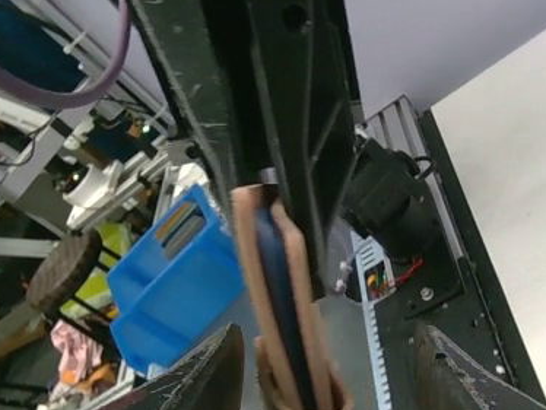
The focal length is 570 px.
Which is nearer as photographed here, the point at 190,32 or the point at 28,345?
the point at 190,32

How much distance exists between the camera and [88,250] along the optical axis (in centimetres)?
191.6

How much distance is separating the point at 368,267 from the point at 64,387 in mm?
2095

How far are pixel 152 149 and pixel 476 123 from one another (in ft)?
2.978

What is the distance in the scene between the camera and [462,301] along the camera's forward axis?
543mm

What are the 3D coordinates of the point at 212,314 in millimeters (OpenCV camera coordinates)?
(-85, 156, 820)

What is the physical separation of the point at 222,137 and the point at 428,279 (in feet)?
1.518

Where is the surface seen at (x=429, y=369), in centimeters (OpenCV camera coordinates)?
(3.3, 3.4, 11.4)

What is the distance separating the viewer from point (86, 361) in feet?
7.829

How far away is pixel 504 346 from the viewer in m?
0.481

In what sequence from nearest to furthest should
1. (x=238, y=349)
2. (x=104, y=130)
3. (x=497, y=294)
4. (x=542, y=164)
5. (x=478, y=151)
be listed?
(x=238, y=349) → (x=497, y=294) → (x=542, y=164) → (x=478, y=151) → (x=104, y=130)

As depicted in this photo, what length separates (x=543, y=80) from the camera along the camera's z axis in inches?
26.26

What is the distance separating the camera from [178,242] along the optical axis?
2.700 feet

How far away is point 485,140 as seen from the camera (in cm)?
67.5

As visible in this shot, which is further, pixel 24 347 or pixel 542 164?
pixel 24 347

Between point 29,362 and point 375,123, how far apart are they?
3.253 m

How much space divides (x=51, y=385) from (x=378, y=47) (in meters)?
2.766

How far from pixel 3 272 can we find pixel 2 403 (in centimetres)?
83.2

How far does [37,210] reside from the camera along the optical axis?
9.064 ft

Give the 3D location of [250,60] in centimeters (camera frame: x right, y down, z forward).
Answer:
(-0.6, -4.4, 18.3)

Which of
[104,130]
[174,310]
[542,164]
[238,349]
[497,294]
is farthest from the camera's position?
[104,130]

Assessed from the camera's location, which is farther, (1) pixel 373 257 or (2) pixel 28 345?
(2) pixel 28 345

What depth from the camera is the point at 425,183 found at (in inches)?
27.46
